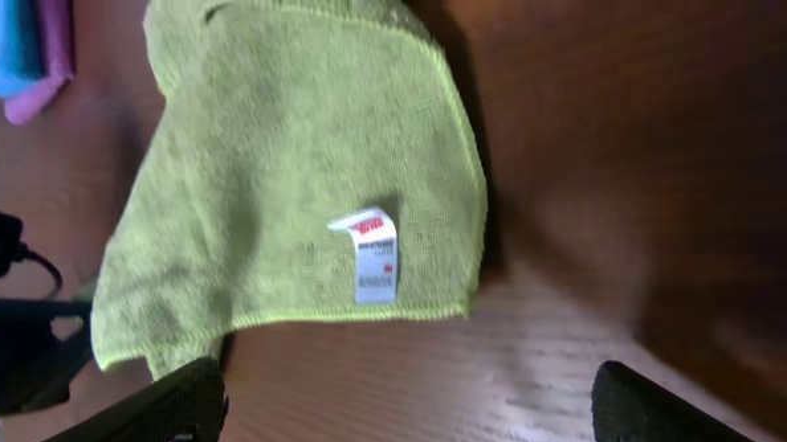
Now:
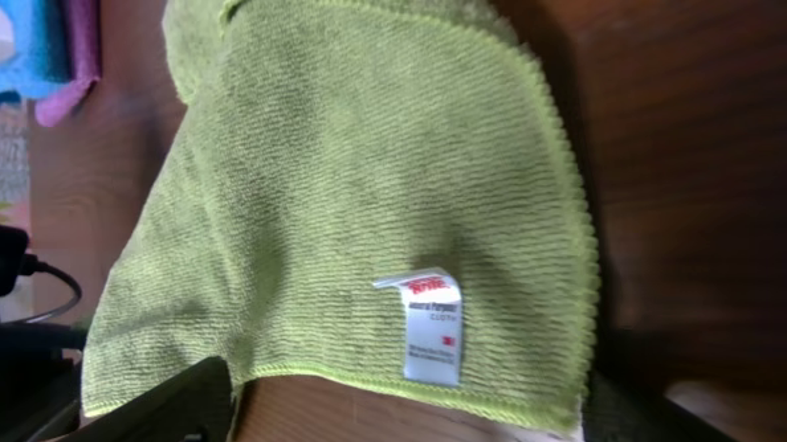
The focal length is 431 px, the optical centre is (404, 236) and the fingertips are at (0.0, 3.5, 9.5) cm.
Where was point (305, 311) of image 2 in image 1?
[275, 266]
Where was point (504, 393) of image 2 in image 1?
[426, 298]
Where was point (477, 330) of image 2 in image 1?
[408, 257]
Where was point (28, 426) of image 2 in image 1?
[29, 389]
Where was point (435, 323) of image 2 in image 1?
[378, 258]
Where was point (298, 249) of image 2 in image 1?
[269, 214]
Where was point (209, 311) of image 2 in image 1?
[191, 270]
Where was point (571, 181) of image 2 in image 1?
[467, 138]
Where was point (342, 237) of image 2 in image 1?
[305, 199]
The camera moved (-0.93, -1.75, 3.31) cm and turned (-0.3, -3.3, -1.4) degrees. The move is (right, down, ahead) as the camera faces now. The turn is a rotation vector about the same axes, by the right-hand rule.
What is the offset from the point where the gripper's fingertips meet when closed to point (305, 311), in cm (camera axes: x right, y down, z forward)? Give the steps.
In image 1: (275, 266)
Lens distortion: small
With the camera's turn undone = (275, 266) rotated by (0.3, 3.3, 1.4) degrees = (301, 260)
Disparity in y = 260 - 311 = -51 px
Pixels from centre = 260 - 236 = 24 px
Depth = (focal length * move down - pixels from centre * move ahead) / disparity = (431 * (-1.75) - 24 * 3.31) / (-51) = (-754.25 - 79.44) / (-51) = -833.69 / (-51) = 16.3 cm
Right of the camera = (x - centre x) * depth / focal length = (305 - 404) * 16.3 / 431 = -3.7 cm
Down from the camera = (y - centre y) * depth / focal length = (311 - 236) * 16.3 / 431 = 2.8 cm
From the fingertips = (right, down, depth) - fingertips = (-3.7, 2.8, 16.3) - (0.0, 3.5, 9.5) = (-3.7, -0.7, 6.8) cm
Is that point where the fingertips would close? no
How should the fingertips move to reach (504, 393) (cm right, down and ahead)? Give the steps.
In image 1: (426, 298)
Lens distortion: small
With the camera's turn undone = (426, 298) rotated by (0.3, 3.3, 1.4) degrees = (449, 297)
Disparity in y = 297 - 393 = -96 px
Pixels from centre = 297 - 236 = 61 px
Depth = (focal length * move down - pixels from centre * move ahead) / disparity = (431 * (-1.75) - 61 * 3.31) / (-96) = (-754.25 - 201.91) / (-96) = -956.16 / (-96) = 10.0 cm
Right of the camera = (x - centre x) * depth / focal length = (504 - 404) * 10.0 / 431 = 2.3 cm
Down from the camera = (y - centre y) * depth / focal length = (393 - 236) * 10.0 / 431 = 3.6 cm
From the fingertips = (right, down, depth) - fingertips = (2.3, 3.6, 10.0) - (0.0, 3.5, 9.5) = (2.3, 0.1, 0.5) cm
Is that point where the fingertips would close? maybe
